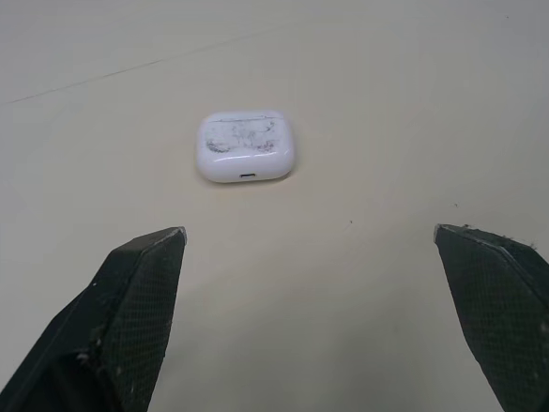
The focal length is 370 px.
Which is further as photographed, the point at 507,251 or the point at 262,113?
the point at 262,113

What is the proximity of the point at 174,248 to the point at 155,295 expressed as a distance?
1.8 cm

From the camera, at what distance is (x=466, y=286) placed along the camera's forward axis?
8.3 cm

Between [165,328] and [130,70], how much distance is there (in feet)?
0.805

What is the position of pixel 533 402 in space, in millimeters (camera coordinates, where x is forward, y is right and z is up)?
(61, 45, -34)

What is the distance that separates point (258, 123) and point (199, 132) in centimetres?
3.2

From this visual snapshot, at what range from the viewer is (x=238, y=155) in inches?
7.33

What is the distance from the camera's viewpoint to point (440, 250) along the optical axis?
3.82 inches

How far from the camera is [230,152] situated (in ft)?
0.610

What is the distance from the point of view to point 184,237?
99 millimetres

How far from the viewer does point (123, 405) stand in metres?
0.062

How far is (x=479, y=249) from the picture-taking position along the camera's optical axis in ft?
0.256

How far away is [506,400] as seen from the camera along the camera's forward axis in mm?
69

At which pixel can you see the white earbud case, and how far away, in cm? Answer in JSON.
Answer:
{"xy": [247, 145], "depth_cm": 18.8}

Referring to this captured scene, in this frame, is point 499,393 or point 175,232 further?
point 175,232

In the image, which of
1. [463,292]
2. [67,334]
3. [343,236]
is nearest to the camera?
[67,334]

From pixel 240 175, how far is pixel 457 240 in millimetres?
122

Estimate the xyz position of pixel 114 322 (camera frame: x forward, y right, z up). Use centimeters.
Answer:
(6.1, -2.6, -1.9)
